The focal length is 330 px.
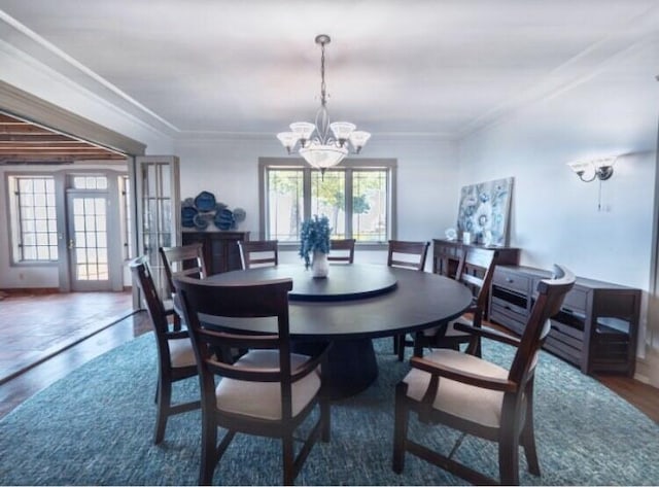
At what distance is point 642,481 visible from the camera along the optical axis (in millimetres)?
1534

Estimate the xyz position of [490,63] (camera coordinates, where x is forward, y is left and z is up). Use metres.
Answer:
(2.75, -1.35, 1.51)

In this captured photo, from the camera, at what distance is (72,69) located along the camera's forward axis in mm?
2820

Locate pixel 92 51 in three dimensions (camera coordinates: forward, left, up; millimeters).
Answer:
(2555, 1843, 1487)

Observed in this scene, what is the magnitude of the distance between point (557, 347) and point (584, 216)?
3.92 feet

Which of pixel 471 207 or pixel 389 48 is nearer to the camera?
pixel 389 48

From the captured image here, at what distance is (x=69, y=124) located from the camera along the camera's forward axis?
3043mm

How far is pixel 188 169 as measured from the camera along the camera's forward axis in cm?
532

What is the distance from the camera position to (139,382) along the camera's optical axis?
8.09 feet

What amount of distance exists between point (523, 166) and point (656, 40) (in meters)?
1.58

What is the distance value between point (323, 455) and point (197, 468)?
0.62 meters

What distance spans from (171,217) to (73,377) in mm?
2214

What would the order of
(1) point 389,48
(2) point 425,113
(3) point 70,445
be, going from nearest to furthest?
(3) point 70,445, (1) point 389,48, (2) point 425,113

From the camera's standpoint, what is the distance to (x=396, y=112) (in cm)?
404

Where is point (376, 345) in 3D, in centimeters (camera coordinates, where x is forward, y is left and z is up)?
(312, -44, -97)

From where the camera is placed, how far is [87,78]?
300cm

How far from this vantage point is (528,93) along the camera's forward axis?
3408mm

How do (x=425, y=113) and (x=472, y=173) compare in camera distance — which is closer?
(x=425, y=113)

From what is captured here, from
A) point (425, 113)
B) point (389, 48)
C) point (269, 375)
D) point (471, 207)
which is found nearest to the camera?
point (269, 375)

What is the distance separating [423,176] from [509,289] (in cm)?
251

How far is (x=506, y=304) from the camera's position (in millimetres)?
3516

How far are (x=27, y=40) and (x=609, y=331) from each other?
15.9 feet

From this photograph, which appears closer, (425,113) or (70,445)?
(70,445)
